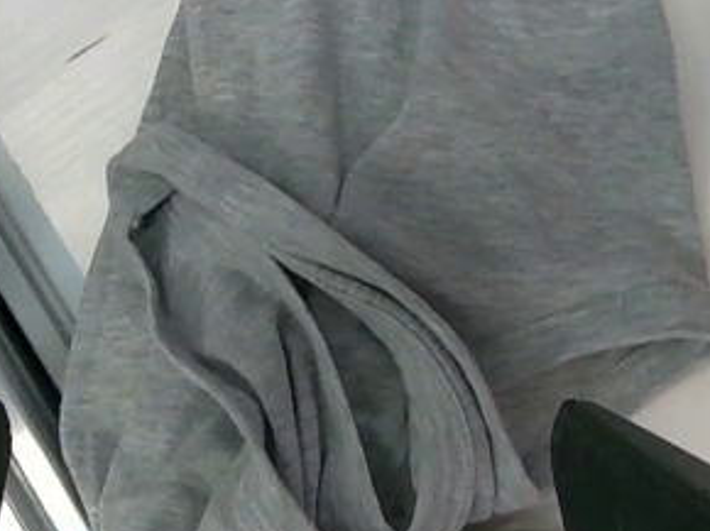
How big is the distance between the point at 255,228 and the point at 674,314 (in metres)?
0.118

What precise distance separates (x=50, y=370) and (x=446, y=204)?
0.145 meters

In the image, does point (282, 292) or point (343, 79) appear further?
point (343, 79)

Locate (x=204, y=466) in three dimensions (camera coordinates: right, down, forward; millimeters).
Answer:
(-42, 56, 262)

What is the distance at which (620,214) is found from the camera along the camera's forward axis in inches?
11.52

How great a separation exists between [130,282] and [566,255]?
0.132 metres

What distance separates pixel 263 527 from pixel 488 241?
0.107 meters

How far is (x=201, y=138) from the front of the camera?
0.976 ft

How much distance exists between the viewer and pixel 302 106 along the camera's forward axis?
286mm

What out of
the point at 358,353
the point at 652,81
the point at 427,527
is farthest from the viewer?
the point at 652,81

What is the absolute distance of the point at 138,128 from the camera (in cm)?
30.9

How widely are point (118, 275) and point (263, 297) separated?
53 mm

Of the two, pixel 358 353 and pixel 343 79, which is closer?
pixel 358 353

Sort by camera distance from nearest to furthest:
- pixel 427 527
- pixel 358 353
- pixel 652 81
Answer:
pixel 427 527
pixel 358 353
pixel 652 81

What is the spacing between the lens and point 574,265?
281 mm

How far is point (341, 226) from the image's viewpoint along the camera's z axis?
279 millimetres

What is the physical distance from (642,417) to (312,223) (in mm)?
112

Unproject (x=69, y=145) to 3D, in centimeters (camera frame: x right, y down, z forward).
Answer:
(-9.5, -4.0, 31.6)

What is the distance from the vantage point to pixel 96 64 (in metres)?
0.320

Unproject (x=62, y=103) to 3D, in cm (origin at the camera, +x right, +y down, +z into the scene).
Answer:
(-9.9, -5.4, 31.9)

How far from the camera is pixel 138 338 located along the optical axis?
29.5cm

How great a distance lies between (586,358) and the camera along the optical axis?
284mm

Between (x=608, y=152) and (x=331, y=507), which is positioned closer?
(x=331, y=507)
